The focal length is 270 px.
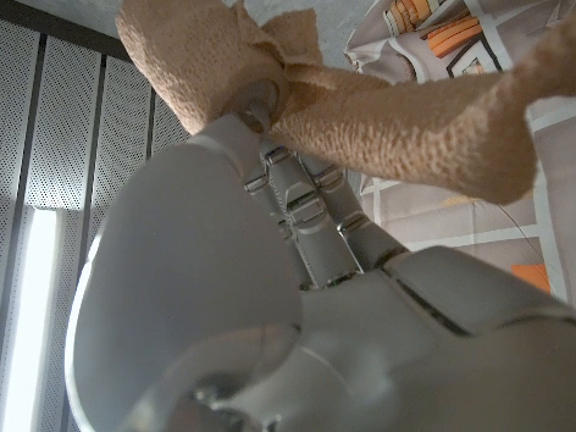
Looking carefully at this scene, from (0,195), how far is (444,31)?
1294mm

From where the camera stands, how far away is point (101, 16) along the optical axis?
0.953 metres

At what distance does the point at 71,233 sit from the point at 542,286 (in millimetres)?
1238

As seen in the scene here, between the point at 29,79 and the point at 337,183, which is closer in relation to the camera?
the point at 337,183

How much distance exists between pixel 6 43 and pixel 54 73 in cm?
14.4

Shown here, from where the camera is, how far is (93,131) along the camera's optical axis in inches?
38.02

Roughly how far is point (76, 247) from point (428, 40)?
1.186 meters

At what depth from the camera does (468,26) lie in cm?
58.5

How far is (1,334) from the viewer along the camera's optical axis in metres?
0.740

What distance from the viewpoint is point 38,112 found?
86.1 centimetres

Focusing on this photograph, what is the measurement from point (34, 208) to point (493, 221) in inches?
49.18

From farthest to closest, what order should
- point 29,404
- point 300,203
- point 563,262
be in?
1. point 29,404
2. point 563,262
3. point 300,203

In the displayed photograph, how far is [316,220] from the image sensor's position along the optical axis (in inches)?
4.66

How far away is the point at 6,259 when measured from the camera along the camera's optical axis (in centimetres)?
76.5

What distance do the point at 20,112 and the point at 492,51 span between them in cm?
130.8

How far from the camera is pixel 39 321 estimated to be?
30.33 inches

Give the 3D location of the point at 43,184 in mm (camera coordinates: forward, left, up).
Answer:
(846, 848, 99)

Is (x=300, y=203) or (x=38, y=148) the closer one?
(x=300, y=203)

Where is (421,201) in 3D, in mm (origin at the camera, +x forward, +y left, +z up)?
(652, -294, 28)

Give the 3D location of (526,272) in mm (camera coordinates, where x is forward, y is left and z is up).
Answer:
(488, -380, -85)

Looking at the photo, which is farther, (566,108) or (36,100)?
(36,100)

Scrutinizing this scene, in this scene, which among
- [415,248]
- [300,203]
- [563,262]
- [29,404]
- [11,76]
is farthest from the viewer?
[11,76]

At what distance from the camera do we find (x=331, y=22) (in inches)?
42.39
